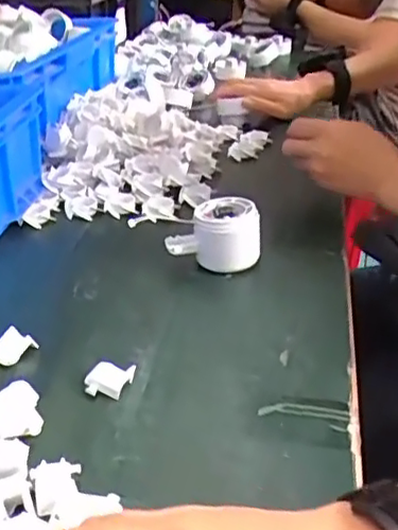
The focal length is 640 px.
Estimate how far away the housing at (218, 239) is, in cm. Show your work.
Opposite edges: (164, 239), (260, 239)
Actual size ~ 8.7 cm
Size in pixels = 260 - 164 = 96 px
Distance = focal length * actual size / size in pixels = 640 * 8.7 / 96 = 58.0 cm
